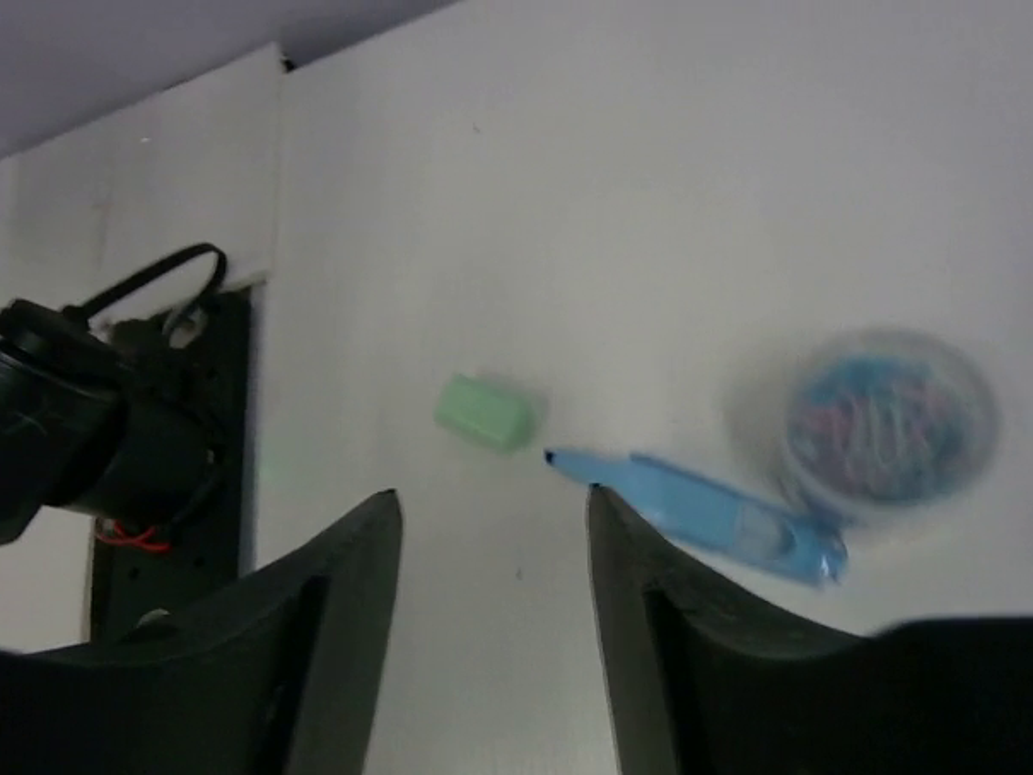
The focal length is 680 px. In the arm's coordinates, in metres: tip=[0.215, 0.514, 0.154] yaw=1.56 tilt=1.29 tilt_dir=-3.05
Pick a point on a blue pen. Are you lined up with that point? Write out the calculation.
Blue pen: at (697, 511)
Spot straight below the gripper: (611, 584)
Gap right in the picture ≈ 0.036 m
Gap up in the picture ≈ 0.022 m
Picture right, in the arm's axes = (cos(yaw), sin(yaw)) = (cos(1.56), sin(1.56)) = (0.011, 1.000)
Picture up, in the arm's axes = (-sin(yaw), cos(yaw)) = (-1.000, 0.011)
Move = gap right × picture right + gap up × picture up = 0.036 × (0.011, 1.000) + 0.022 × (-1.000, 0.011) = (-0.022, 0.036) m
New position = tip + move = (0.215, 0.514) + (-0.022, 0.036) = (0.193, 0.550) m
Length of the move = √((-0.022)² + 0.036²) = 0.042 m
Lined up (within 0.02 m)? 0.042 ≥ 0.02, so no
